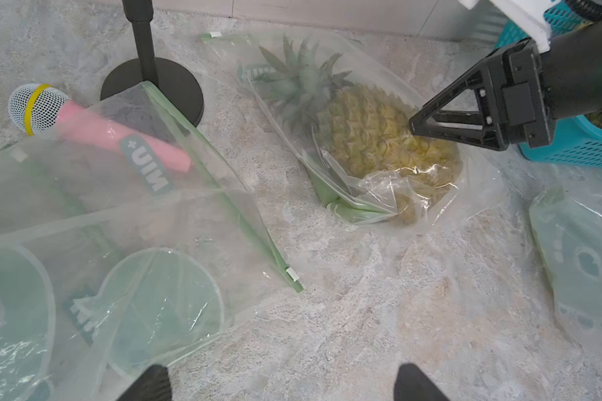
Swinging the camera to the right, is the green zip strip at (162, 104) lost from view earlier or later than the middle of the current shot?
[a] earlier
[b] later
[a] earlier
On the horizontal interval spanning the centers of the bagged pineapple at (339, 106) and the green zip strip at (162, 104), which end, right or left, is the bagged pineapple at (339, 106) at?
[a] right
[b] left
[a] right
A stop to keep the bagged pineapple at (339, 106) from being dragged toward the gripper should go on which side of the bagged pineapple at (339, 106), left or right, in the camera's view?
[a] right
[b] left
[b] left
